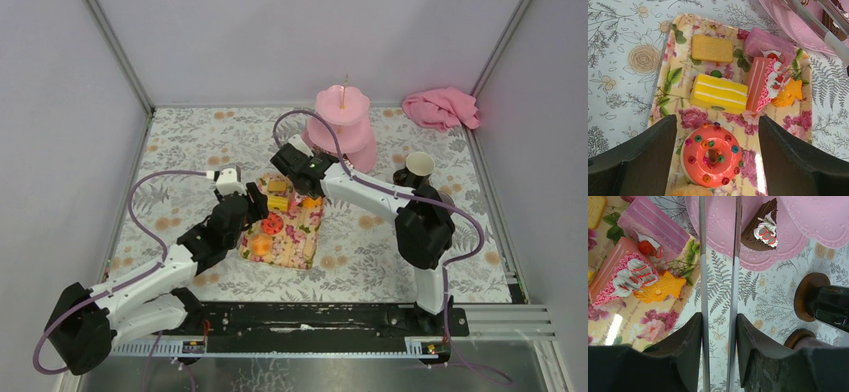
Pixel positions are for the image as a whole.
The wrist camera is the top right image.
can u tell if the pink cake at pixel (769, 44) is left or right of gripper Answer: Right.
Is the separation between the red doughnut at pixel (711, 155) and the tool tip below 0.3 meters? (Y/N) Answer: Y.
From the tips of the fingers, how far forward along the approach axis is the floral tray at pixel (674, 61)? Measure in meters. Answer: 0.141 meters.
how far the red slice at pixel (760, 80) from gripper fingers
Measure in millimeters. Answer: 155 millimeters.
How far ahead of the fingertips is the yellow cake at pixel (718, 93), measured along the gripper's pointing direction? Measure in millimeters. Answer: 93 millimeters.
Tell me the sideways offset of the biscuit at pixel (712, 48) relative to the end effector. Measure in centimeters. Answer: 1.0 centimeters left.
